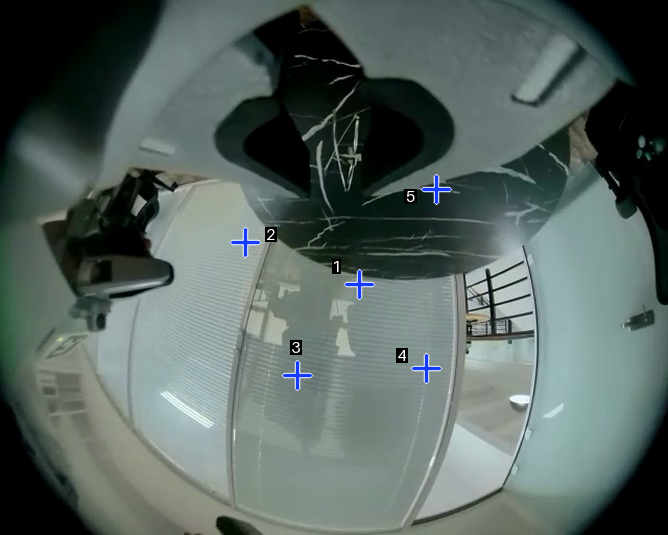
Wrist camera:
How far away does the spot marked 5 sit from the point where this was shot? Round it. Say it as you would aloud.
twenty-six centimetres
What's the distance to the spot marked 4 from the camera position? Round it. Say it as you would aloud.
sixty-two centimetres
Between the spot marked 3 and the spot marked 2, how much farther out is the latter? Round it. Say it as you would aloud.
twenty-three centimetres
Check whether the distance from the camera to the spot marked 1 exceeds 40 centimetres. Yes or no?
yes
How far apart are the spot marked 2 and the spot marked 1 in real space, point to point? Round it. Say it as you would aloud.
seventy centimetres
